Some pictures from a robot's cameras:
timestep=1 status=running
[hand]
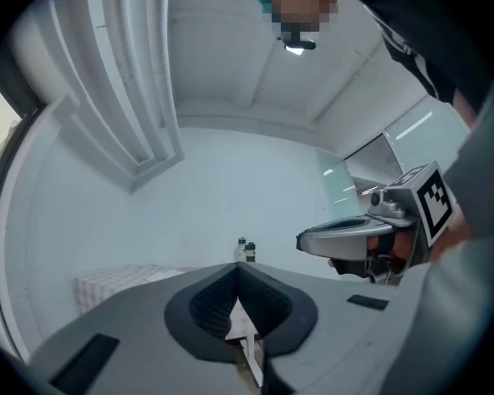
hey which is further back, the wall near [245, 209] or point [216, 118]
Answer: Point [216, 118] is further.
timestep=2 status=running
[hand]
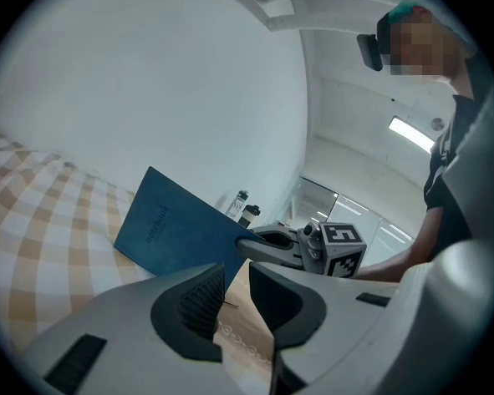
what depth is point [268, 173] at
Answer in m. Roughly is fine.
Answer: Roughly 1.3 metres from the viewpoint.
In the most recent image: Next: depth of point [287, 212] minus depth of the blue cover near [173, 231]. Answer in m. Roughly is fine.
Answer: That's about 2.9 metres.
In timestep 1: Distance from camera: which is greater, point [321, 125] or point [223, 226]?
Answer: Point [321, 125] is further away.
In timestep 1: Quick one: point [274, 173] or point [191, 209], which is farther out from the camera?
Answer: The more distant is point [274, 173].
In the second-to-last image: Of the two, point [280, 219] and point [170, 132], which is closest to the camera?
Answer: Point [170, 132] is closer.
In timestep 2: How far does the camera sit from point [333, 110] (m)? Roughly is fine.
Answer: I'd estimate 1.9 metres.
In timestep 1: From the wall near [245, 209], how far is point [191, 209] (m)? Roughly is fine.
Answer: ~0.5 metres
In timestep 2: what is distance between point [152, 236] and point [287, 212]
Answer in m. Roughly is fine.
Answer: About 3.2 metres apart.
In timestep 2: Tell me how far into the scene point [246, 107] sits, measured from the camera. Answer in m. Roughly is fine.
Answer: I'd say 0.6 metres.
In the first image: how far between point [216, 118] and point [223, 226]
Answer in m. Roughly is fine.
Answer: About 1.6 metres, straight-line.
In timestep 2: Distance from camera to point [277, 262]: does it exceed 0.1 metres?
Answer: Yes
